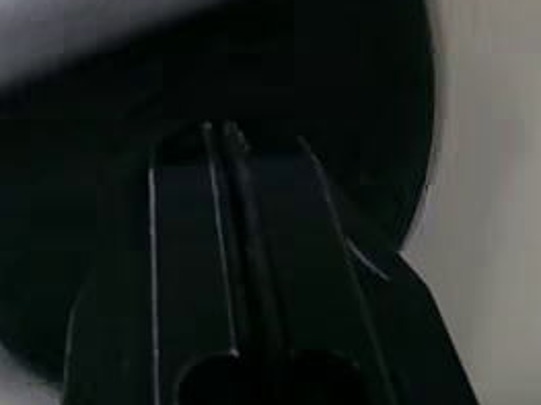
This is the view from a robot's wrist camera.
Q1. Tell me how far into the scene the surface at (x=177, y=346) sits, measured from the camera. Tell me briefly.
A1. Looks like 6.3 centimeters.

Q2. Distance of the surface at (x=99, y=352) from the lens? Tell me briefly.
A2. 6.5 centimeters, roughly.

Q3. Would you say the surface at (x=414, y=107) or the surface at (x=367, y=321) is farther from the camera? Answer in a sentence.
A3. The surface at (x=414, y=107) sits farther back.

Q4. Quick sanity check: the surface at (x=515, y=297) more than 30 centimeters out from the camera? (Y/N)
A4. N

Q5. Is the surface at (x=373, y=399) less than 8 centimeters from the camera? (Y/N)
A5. Y

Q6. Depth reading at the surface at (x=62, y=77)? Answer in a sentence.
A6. I'd say 10.3 centimeters.

